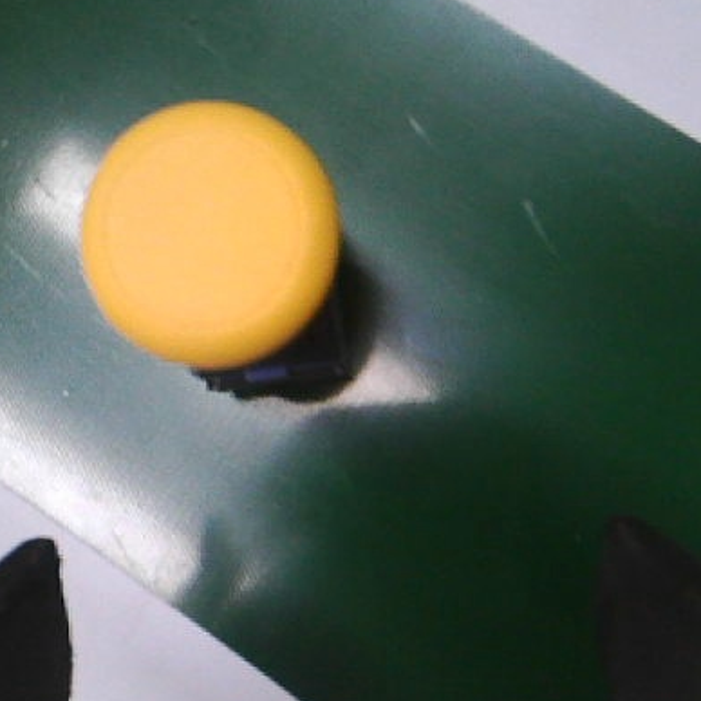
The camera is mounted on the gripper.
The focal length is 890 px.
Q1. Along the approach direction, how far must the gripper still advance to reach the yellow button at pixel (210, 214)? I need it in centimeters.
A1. 2.8cm or so.

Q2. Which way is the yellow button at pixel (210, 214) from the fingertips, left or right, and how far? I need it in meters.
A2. Looks like 0.019m left.

